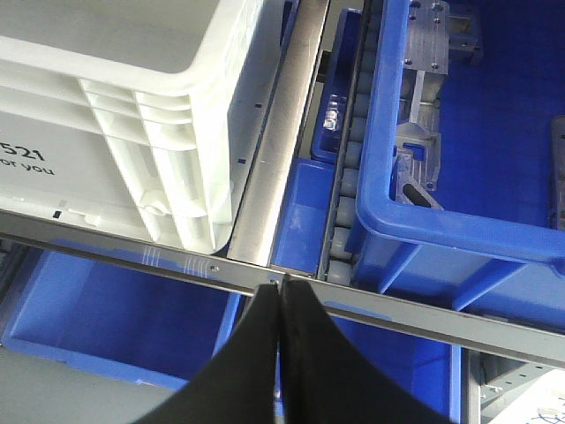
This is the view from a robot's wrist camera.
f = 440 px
Please tell me whether the surface at (x=77, y=96) or the surface at (x=433, y=193) is farther from the camera.
Answer: the surface at (x=433, y=193)
How far does the surface at (x=297, y=53) lie from the point of view of this shot? A rough figure will do.
Answer: 54 centimeters
Estimate depth: the surface at (x=238, y=164). A rough figure will do.
Answer: 45 centimeters
Could you check if the surface at (x=444, y=356) is closer to the camera than 40 centimeters? (Y/N)
Answer: N
